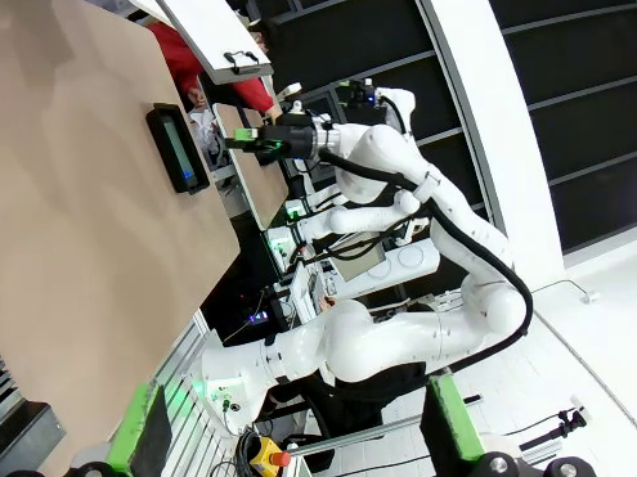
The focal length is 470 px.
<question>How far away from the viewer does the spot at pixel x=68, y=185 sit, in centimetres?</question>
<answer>~50.9cm</answer>
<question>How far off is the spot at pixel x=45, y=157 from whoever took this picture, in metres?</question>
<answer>~0.475m</answer>
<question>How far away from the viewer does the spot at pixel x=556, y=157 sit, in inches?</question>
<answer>~181.8in</answer>
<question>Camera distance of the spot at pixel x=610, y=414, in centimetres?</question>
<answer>~265.1cm</answer>
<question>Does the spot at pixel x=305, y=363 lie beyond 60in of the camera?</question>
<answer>No</answer>
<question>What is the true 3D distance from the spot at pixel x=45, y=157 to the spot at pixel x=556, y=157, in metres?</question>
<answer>~5.135m</answer>
